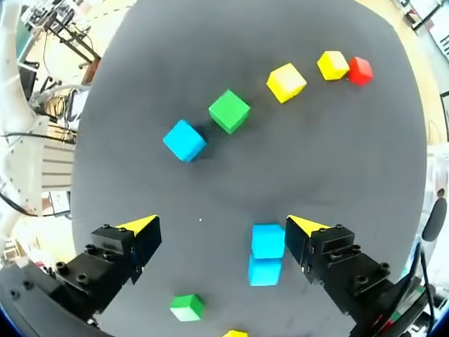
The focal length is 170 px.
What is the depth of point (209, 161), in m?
0.190
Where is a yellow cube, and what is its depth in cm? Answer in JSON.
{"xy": [332, 63], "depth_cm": 16.7}
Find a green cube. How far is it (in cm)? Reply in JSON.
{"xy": [229, 111], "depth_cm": 16.4}
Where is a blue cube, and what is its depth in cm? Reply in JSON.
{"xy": [182, 140], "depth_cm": 16.2}
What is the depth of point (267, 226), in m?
0.175
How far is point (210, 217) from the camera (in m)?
0.186
